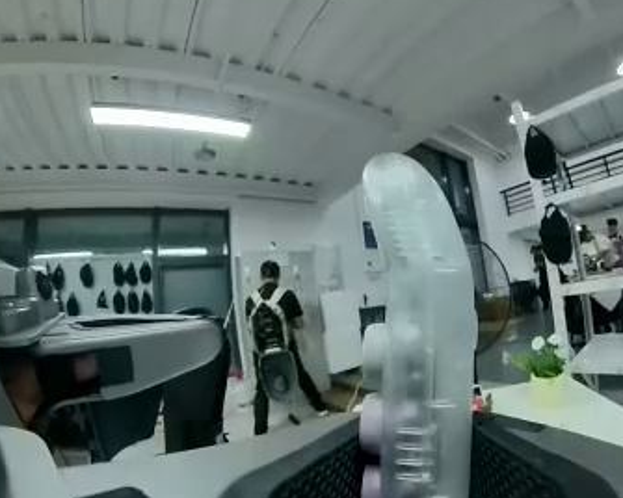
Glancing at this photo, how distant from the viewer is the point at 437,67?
194.5cm

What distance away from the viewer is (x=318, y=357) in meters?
3.35

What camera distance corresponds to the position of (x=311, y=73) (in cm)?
214.0

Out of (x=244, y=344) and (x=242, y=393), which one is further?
(x=244, y=344)

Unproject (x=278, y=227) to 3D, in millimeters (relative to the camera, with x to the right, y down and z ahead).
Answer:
(-454, -288, 3998)

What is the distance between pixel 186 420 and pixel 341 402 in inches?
85.46

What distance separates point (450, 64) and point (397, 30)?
1.858ft

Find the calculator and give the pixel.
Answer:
[419,409]

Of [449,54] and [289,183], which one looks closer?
[449,54]

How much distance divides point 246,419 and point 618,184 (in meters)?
3.32

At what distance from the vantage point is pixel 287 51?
6.285ft

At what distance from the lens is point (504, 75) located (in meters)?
1.62

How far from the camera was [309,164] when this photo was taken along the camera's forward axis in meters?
3.62

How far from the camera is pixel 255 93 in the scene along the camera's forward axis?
2.12m

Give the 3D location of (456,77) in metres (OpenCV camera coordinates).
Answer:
(1.108, -1.524, 1.992)

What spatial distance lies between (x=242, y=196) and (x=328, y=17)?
2568 mm

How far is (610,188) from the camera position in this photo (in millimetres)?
672
